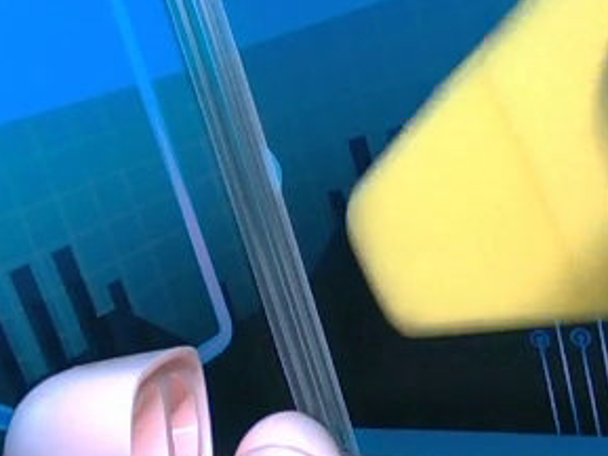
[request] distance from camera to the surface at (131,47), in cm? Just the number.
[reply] 75.8
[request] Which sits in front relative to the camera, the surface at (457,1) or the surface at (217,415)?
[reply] surface at (457,1)
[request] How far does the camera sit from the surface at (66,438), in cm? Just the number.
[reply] 6.9
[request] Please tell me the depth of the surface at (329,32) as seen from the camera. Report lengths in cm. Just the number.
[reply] 74.9
